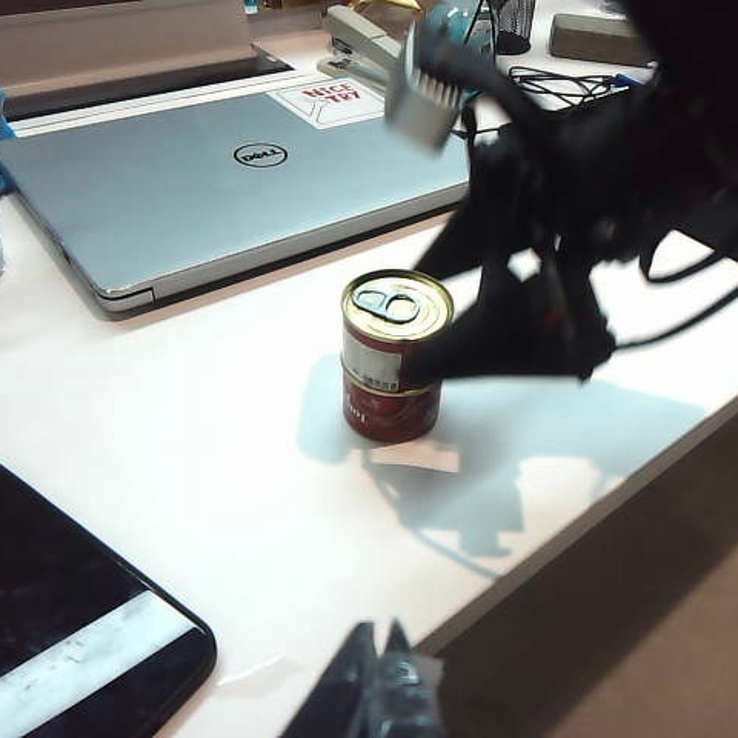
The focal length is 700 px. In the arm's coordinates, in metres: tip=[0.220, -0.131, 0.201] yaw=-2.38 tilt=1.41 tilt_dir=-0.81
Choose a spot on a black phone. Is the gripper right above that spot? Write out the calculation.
Black phone: at (34, 617)
Going straight down, the gripper lands: below the image
Offset right in the image ≈ -0.145 m
Offset up in the image ≈ 0.100 m
Image right, in the arm's axes = (cos(yaw), sin(yaw)) = (cos(-2.38), sin(-2.38)) = (-0.724, -0.690)
Image up, in the arm's axes = (-sin(yaw), cos(yaw)) = (0.690, -0.724)
Move = offset right · image right + offset up · image up = -0.145 · (-0.724, -0.690) + 0.100 · (0.690, -0.724) = (0.174, 0.028) m
Goal = tip + move = (0.220, -0.131) + (0.174, 0.028) = (0.394, -0.103) m
Distance to move = √(0.174² + 0.028²) = 0.176 m
Lined up (within 0.02 m)? 0.176 ≥ 0.02, so no
